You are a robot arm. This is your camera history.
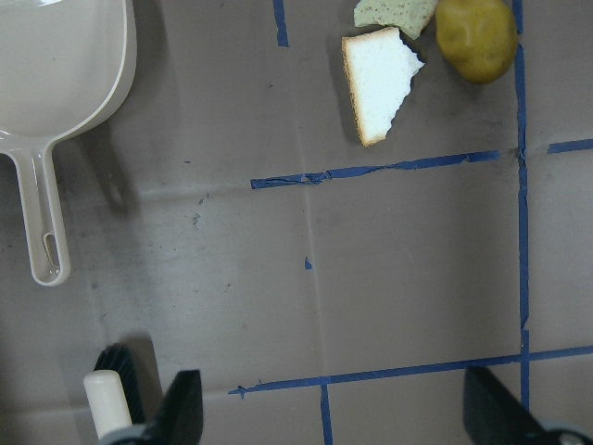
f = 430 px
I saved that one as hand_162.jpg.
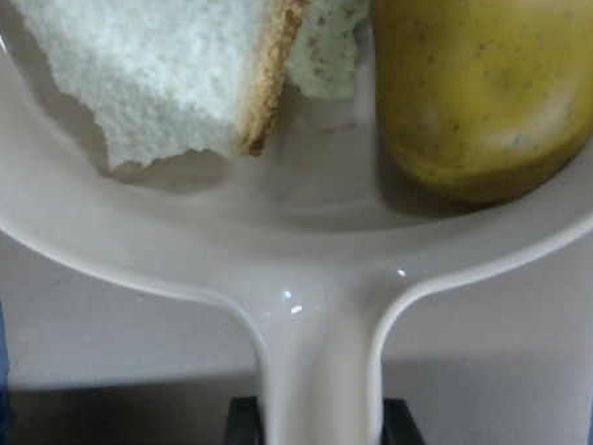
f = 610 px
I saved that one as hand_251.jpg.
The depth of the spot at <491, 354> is 0.24 m.
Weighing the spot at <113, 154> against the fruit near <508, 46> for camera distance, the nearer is the fruit near <508, 46>.
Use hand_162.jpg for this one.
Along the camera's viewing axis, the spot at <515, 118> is 0.44 m out.
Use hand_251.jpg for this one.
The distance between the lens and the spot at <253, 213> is 0.20 m.
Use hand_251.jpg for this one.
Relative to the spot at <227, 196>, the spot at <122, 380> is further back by 0.03 m.
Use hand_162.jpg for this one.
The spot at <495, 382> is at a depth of 0.13 m.
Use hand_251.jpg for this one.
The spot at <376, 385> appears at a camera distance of 0.15 m.
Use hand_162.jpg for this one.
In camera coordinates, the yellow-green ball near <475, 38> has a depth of 0.38 m.
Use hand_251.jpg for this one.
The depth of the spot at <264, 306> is 0.15 m.
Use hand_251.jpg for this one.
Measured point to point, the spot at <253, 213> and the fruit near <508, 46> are 0.09 m apart.
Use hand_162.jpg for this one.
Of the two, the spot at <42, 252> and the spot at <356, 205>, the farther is the spot at <356, 205>.
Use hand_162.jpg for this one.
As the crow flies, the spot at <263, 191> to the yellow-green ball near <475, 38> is 0.25 m.
